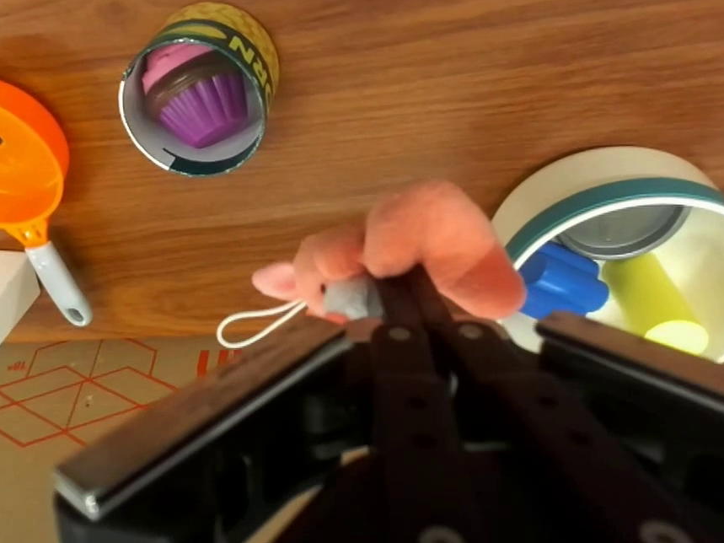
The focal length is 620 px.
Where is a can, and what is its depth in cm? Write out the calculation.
Pixel: (211, 24)
Edges: (174, 171), (221, 3)
Span in pixels = √((221 - 174)² + (171 - 3)²) = 174 px
Real span ≈ 8.0 cm
Distance from the camera = focal length · real span / span in pixels = 620 · 8.0 / 174 = 28.5 cm
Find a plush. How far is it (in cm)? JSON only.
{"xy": [425, 226], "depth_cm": 16.5}
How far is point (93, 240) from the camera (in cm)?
38.6
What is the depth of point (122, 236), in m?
0.38
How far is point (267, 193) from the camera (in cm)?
35.1
